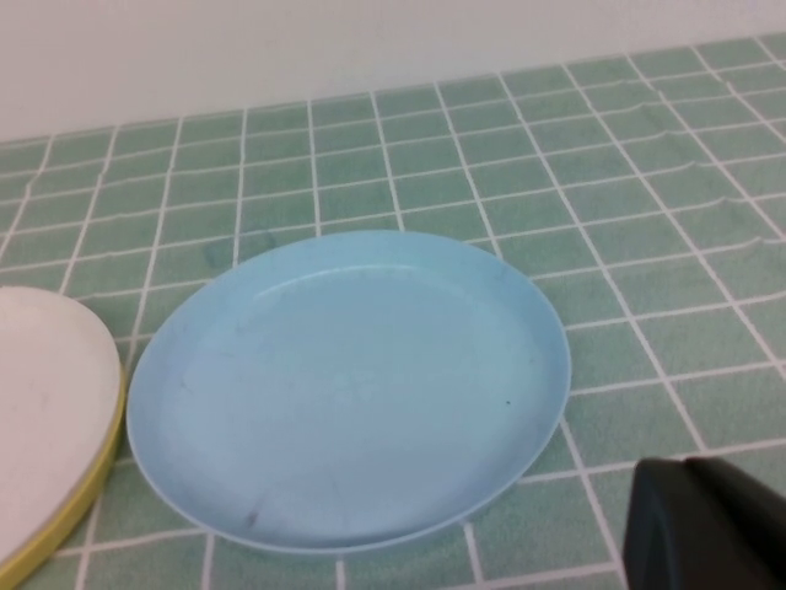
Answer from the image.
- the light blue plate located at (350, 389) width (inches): 7.5
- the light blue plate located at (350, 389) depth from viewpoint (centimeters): 33.4
